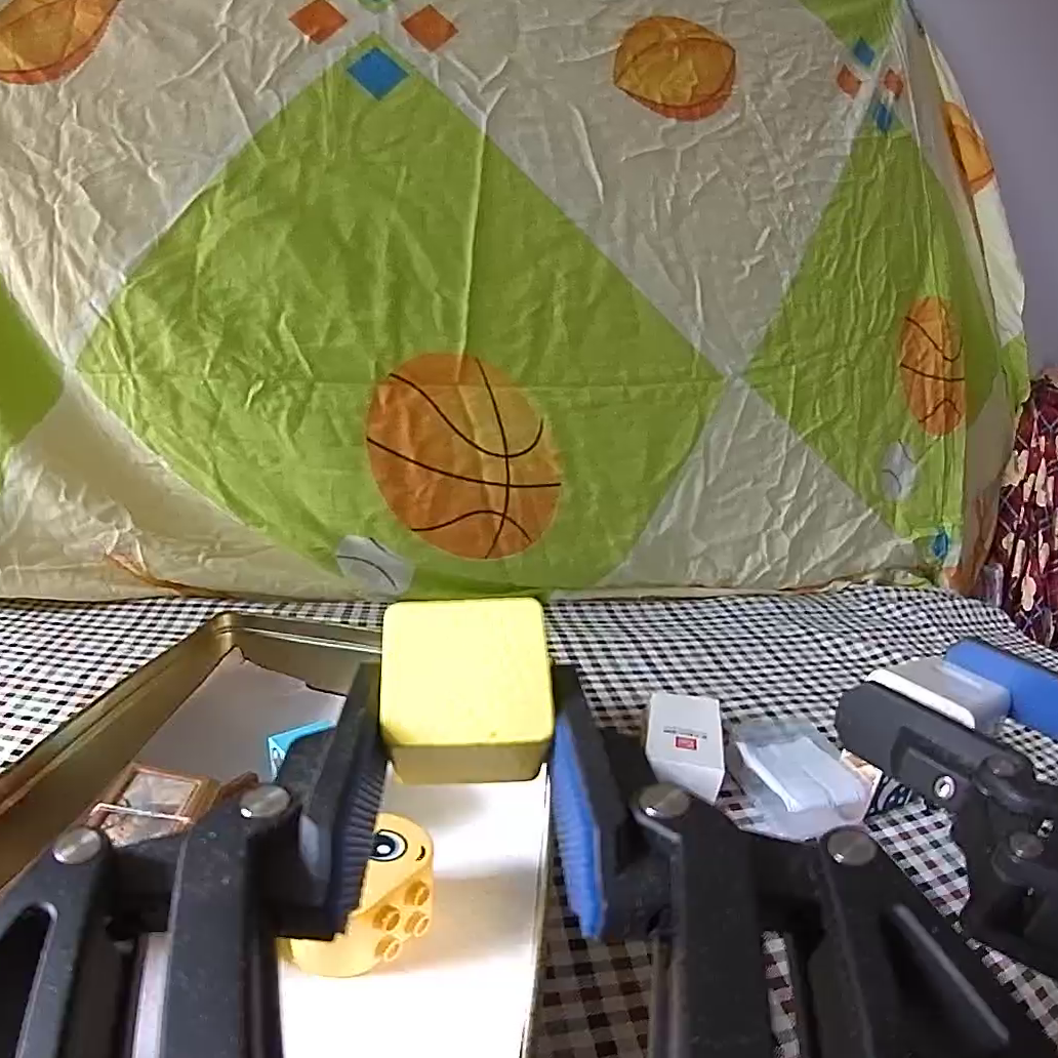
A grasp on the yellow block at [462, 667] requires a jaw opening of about 2.9 cm.
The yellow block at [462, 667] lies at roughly 10.7 cm from the camera.
